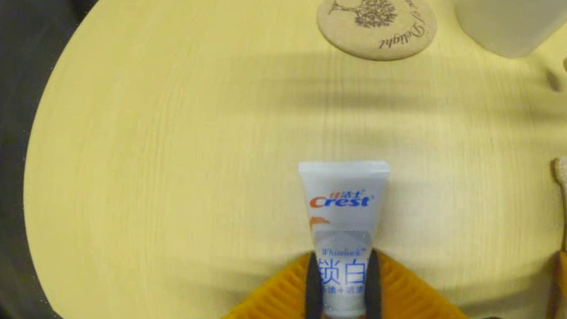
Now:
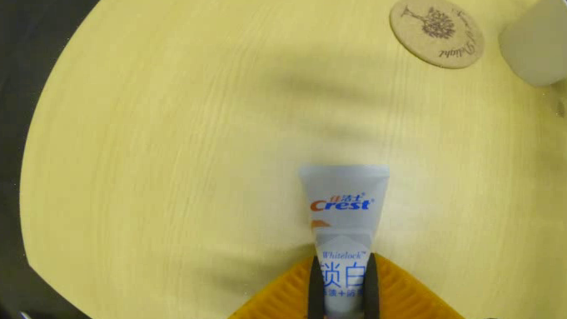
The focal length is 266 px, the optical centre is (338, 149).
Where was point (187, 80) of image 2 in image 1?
[131, 125]
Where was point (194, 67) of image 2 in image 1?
[136, 110]
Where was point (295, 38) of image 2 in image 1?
[220, 63]
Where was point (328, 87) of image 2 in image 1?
[255, 109]
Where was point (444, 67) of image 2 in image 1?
[388, 59]
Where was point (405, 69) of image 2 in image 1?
[340, 70]
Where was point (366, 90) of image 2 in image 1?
[297, 103]
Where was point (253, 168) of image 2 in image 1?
[195, 206]
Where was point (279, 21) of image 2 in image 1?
[205, 48]
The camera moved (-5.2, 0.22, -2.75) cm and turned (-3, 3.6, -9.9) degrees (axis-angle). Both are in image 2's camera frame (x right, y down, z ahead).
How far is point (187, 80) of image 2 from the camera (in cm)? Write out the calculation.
In image 1: (131, 125)
Lens distortion: too large to triangulate
Depth ≈ 18.8 cm
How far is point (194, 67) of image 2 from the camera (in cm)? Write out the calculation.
In image 1: (136, 110)
Lens distortion: too large to triangulate
Depth ≈ 19.0 cm
